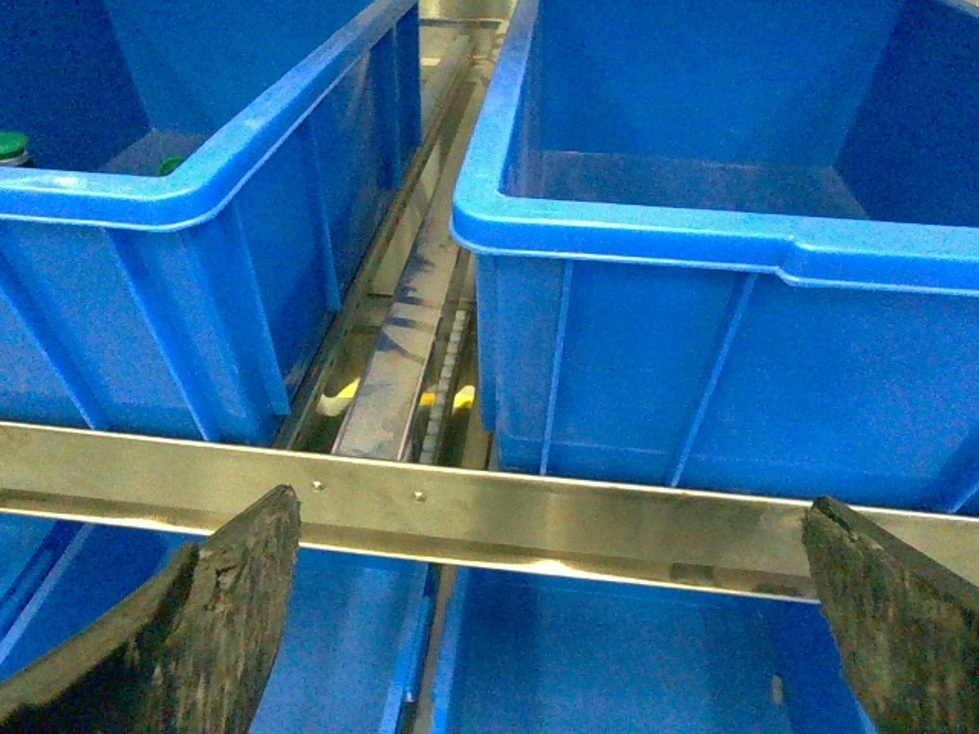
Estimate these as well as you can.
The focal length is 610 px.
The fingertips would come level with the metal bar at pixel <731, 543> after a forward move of 13 centimeters.
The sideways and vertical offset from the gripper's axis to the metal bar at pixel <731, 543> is 11 centimeters to the right and 15 centimeters down.
